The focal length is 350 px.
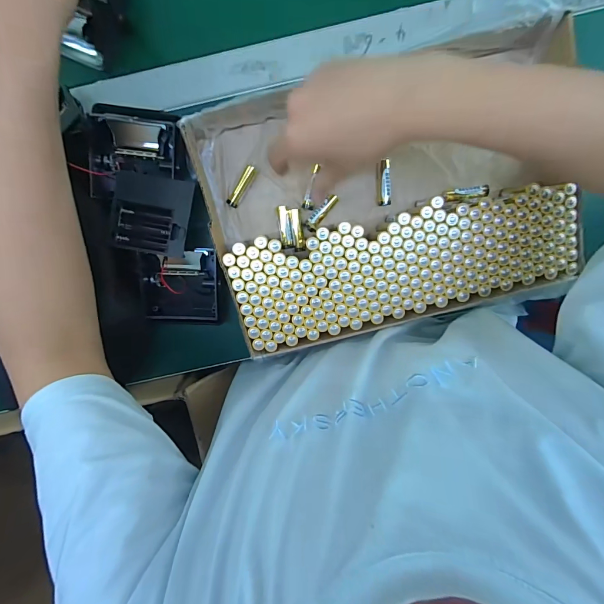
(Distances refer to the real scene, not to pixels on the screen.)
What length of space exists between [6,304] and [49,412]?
0.093 meters

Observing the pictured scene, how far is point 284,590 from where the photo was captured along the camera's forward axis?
0.594 ft

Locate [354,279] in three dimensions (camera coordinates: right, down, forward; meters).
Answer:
(0.058, -0.024, 0.378)

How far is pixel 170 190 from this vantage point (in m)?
0.352

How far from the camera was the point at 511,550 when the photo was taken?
0.166 metres

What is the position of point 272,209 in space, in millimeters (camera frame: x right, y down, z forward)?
(-34, -106, 400)

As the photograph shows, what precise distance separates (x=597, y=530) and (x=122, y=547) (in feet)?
0.860

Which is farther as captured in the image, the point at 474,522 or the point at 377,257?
the point at 377,257

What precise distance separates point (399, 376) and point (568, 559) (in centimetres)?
14.6

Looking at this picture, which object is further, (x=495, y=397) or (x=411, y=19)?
(x=411, y=19)

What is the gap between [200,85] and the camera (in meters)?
0.371

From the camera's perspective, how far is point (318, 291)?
380mm

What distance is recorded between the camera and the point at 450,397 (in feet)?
0.801

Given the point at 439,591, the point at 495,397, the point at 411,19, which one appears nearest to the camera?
the point at 439,591

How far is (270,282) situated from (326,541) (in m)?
0.246

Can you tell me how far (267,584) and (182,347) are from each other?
303 mm

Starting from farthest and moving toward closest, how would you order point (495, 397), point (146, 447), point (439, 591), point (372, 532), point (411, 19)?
point (411, 19)
point (146, 447)
point (495, 397)
point (372, 532)
point (439, 591)

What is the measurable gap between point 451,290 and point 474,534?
0.262 meters

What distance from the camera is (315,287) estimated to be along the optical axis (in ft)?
1.245

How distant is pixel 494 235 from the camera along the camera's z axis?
1.228ft

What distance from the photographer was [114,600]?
193 mm

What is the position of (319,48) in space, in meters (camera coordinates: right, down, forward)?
(0.018, -0.268, 0.372)

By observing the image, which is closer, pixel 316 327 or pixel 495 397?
pixel 495 397
